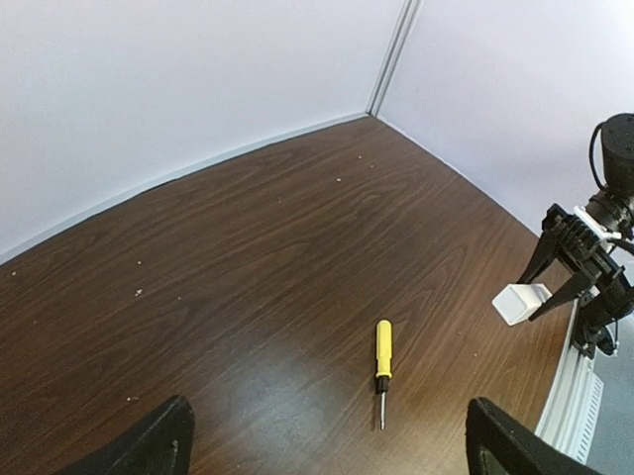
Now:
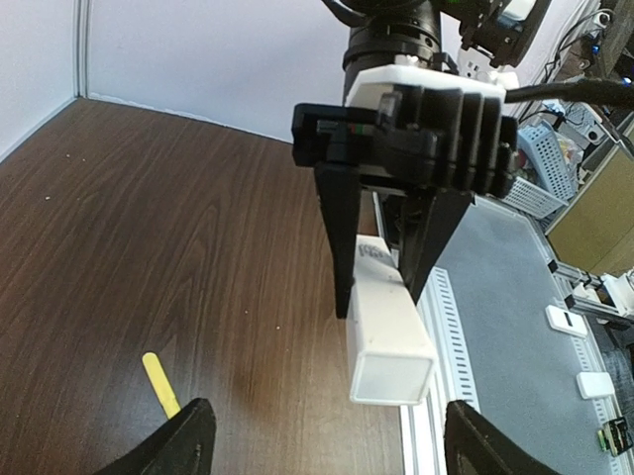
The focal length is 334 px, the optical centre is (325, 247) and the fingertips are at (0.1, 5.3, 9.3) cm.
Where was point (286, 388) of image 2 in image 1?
[462, 397]
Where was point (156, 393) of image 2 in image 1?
[376, 349]
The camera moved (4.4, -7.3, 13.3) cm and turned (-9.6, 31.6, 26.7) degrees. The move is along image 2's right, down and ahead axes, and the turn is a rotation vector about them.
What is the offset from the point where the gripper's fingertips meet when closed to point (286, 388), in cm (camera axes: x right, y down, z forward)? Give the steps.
Same point in image 1: (462, 397)
Lens distortion: large, but it mostly cancels out here
Without the rotation = (462, 397) rotated by (9.6, -31.6, -26.7) degrees = (307, 297)
Disparity in y = 297 − 388 = -91 px
Pixels from centre = 297 − 247 = 50 px
Depth = (focal length × move down − pixels from centre × move ahead) / disparity = (334 × (-7.3) − 50 × 13.3) / (-91) = (-2438.2 − 665) / (-91) = -3103.2 / (-91) = 34.1 cm
Right of the camera ≈ -4.3 cm
Down from the camera ≈ 15.3 cm
From the fingertips = (right, down, depth) − fingertips = (-4.3, 15.3, 34.1) − (0.1, 5.3, 9.3) = (-4.4, 10.0, 24.8) cm
Between the fingers? no
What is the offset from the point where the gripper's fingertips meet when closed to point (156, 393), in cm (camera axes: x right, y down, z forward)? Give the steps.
Same point in image 1: (376, 349)
Lens distortion: too large to triangulate
Depth ≈ 27.3 cm
Right of the camera ≈ -16.4 cm
Down from the camera ≈ 14.0 cm
From the fingertips = (right, down, depth) − fingertips = (-16.4, 14.0, 27.3) − (0.1, 5.3, 9.3) = (-16.5, 8.7, 18.0) cm
Between the fingers? no
